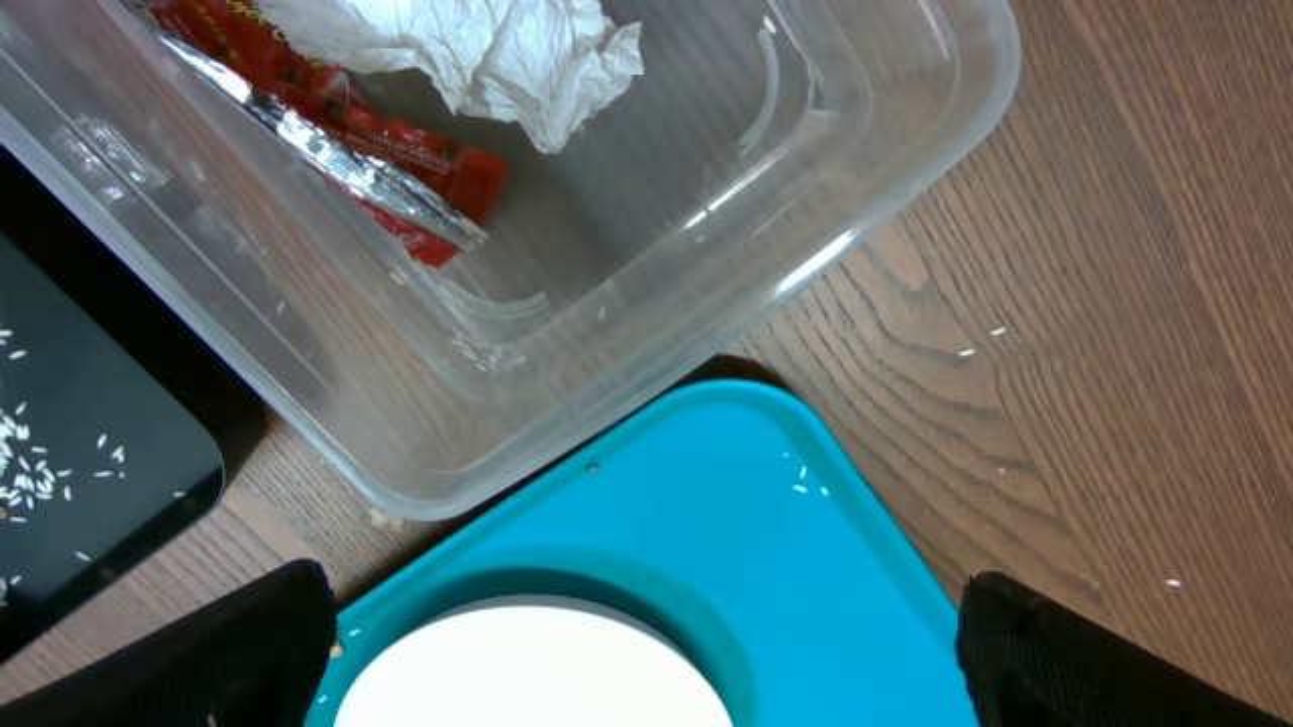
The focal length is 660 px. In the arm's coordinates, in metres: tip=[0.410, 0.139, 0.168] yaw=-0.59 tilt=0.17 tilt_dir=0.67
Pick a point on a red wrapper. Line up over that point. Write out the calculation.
Red wrapper: at (415, 154)
Going straight down, the gripper lands at: (626, 323)
Gap right in the image ≈ -0.068 m
Gap up in the image ≈ 0.063 m
Image right, in the arm's axes = (cos(yaw), sin(yaw)) = (cos(-0.59), sin(-0.59)) = (0.831, -0.556)
Image up, in the arm's axes = (-sin(yaw), cos(yaw)) = (0.556, 0.831)
Move = gap right · image right + gap up · image up = -0.068 · (0.831, -0.556) + 0.063 · (0.556, 0.831) = (-0.021, 0.090) m
Target = tip + move = (0.410, 0.139) + (-0.021, 0.090) = (0.389, 0.229) m
Length of the move = √((-0.021)² + 0.090²) = 0.092 m
Lined up already (within 0.02 m)? 0.092 ≥ 0.02, so no
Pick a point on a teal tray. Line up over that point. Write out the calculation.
Teal tray: at (708, 524)
Going straight down, the gripper lands at: (626, 323)
Gap right in the image ≈ 0.036 m
Gap up in the image ≈ -0.090 m
Image right, in the arm's axes = (cos(yaw), sin(yaw)) = (cos(-0.59), sin(-0.59)) = (0.831, -0.556)
Image up, in the arm's axes = (-sin(yaw), cos(yaw)) = (0.556, 0.831)
Move = gap right · image right + gap up · image up = 0.036 · (0.831, -0.556) + (-0.090) · (0.556, 0.831) = (-0.020, -0.095) m
Target = tip + move = (0.410, 0.139) + (-0.020, -0.095) = (0.390, 0.044) m
Length of the move = √((-0.020)² + (-0.095)²) = 0.097 m
Lined up already (within 0.02 m)? 0.097 ≥ 0.02, so no
